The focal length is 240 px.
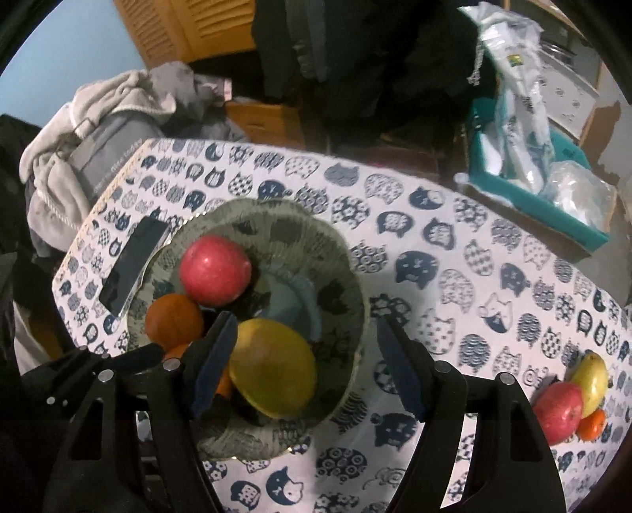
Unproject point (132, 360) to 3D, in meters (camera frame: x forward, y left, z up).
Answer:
(0.133, 0.125, -0.077)

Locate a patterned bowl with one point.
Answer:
[339,252]

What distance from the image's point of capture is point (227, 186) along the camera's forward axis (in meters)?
0.322

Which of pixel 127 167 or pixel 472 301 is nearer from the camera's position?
pixel 472 301

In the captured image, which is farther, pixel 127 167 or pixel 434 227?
pixel 127 167

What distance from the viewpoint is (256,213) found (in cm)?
29.1

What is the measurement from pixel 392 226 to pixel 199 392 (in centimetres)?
22.4

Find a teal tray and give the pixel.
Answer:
(527,200)

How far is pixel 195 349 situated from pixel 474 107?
559 millimetres

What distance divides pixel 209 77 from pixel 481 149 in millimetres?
875

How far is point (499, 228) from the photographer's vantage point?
0.202 m

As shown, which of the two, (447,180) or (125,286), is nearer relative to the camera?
(125,286)

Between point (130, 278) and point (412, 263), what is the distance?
355mm

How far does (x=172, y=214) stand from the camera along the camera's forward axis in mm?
332

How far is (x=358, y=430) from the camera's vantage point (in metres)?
0.149

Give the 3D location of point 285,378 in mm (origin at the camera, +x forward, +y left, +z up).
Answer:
(154, 14, -85)

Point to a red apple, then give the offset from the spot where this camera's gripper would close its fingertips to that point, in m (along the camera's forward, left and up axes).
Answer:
(215, 270), offset (0.077, 0.081, 0.023)

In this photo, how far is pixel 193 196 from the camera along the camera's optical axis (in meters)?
0.334

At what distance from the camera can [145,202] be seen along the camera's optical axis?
1.163ft

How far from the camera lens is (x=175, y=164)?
37.0 centimetres

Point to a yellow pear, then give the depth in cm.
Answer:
(275,368), 15.6 cm

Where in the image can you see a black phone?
(132, 264)

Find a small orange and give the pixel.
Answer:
(592, 424)
